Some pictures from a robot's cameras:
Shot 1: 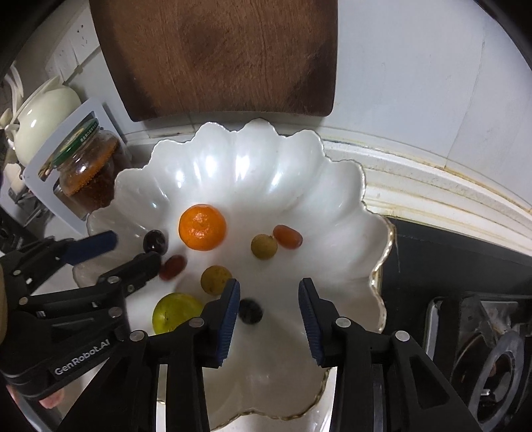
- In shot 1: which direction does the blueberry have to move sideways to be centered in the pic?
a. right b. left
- a. right
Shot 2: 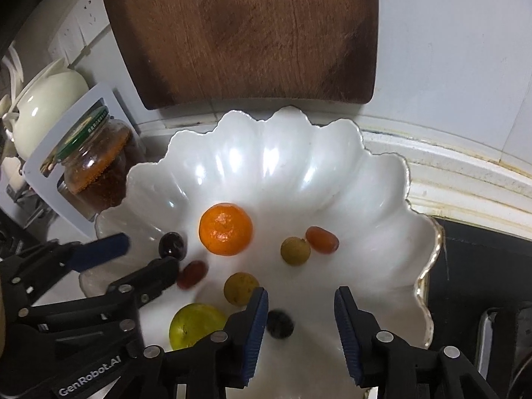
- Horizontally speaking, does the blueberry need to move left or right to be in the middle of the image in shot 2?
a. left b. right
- b. right
